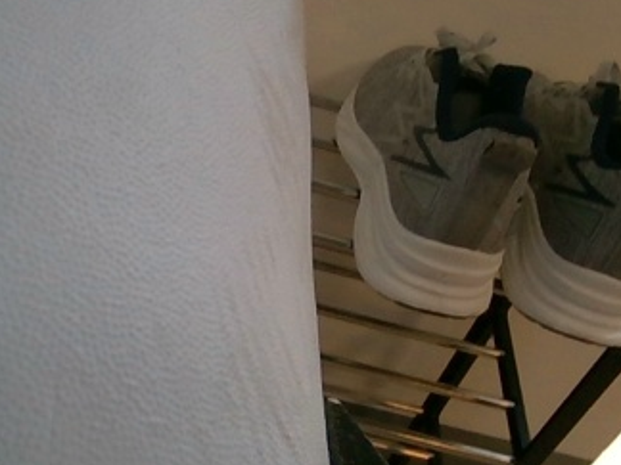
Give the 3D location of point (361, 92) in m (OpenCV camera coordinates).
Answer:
(0.027, -0.078, 0.432)

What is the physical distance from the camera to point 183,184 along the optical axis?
0.223ft

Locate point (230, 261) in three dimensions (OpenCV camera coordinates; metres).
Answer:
(-0.007, 0.003, 0.070)

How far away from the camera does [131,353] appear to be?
6.1 cm

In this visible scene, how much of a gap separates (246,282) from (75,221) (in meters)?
0.018

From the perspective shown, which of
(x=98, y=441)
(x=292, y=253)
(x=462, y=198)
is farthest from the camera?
(x=462, y=198)

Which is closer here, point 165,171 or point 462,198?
point 165,171

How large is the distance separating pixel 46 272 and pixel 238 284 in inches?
0.73

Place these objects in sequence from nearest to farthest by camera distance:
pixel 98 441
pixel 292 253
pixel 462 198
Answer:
pixel 98 441 → pixel 292 253 → pixel 462 198

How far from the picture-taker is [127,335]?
6.1cm

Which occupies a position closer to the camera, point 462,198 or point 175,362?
point 175,362

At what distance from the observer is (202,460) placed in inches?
2.50

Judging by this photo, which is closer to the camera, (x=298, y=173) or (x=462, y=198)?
(x=298, y=173)

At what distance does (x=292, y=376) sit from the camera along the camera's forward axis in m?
0.075

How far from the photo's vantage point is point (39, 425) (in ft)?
0.182

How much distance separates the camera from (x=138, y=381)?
0.199 feet

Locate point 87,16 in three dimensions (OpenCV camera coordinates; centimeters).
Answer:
(-2.0, -1.9, 6.7)

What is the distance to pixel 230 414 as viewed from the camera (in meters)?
0.067

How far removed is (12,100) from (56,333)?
20 mm

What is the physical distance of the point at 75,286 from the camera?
0.194ft

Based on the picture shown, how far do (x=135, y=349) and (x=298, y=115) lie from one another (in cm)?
3.9
